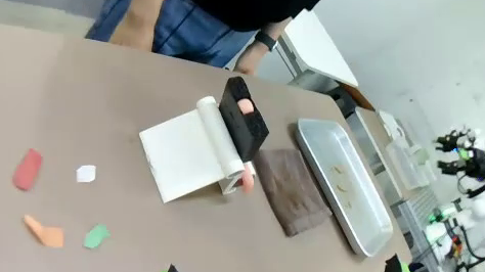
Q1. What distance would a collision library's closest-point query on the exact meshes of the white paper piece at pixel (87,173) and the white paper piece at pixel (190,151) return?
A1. 8.3 cm

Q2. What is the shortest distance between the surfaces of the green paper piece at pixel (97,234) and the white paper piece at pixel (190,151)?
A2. 9.7 cm

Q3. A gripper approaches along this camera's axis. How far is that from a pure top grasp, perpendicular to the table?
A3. 60°

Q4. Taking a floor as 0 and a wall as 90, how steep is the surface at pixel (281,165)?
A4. 4°

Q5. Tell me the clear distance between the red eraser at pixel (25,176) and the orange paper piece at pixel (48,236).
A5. 2.8 cm

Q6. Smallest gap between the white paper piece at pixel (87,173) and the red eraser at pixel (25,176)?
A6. 4.3 cm

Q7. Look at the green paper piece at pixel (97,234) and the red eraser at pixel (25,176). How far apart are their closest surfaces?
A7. 7.7 cm

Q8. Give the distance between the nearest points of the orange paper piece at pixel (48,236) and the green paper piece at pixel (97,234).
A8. 2.4 cm

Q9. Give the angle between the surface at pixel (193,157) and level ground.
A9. 56°

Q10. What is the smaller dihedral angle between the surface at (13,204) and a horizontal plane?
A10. 0°

